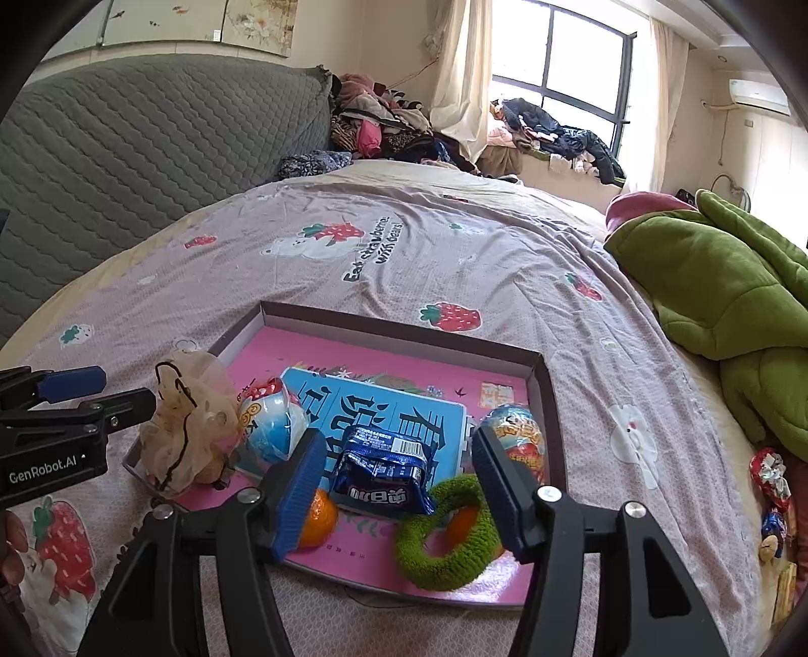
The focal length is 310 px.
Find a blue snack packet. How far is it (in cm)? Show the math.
Pixel: (384, 468)
Edges: (337, 460), (427, 483)
Size in pixels = sqrt((427 - 337)^2 + (483 - 460)^2) = 93 px
Physical size ≈ 5.3 cm
Depth = focal length * physical size / size in pixels = 310 * 5.3 / 93 = 17.7 cm
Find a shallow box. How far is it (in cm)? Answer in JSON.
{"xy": [547, 405], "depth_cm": 24.2}
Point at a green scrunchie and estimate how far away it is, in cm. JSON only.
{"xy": [445, 538], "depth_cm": 16.9}
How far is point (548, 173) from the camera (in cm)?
208.8
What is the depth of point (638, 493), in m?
0.184
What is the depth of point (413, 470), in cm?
16.9
